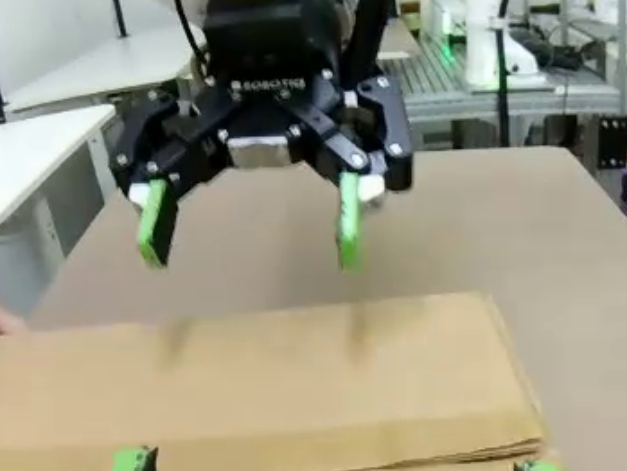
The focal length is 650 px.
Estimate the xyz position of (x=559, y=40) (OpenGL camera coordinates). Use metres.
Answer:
(0.805, 0.653, -1.986)

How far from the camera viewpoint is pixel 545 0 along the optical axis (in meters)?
2.577

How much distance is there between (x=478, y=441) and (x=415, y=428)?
1.01 inches

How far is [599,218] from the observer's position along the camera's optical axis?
0.617m

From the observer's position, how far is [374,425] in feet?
0.829

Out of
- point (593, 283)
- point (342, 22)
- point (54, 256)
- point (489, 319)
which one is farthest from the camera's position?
point (54, 256)

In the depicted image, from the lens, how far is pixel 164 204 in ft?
0.987

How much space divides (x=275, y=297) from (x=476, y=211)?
0.782ft

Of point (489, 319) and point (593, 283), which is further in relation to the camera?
point (593, 283)

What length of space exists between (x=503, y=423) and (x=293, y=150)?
0.161 m

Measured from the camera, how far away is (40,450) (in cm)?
25.9

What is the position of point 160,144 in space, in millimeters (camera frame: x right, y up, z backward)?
(-81, 49, -340)

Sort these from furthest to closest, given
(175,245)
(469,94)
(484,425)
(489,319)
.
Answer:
(469,94) > (175,245) > (489,319) > (484,425)

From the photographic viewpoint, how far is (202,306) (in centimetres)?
55.2

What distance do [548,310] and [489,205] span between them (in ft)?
0.637

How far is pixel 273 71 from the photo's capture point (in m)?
0.331

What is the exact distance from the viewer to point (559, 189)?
0.686 meters

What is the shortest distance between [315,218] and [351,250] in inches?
15.65

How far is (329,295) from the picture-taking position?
544mm

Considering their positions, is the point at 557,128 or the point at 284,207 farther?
the point at 557,128

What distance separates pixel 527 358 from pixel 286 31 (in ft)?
0.925

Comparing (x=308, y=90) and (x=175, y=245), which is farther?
(x=175, y=245)

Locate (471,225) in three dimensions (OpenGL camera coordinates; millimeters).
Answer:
(156, 12, -632)
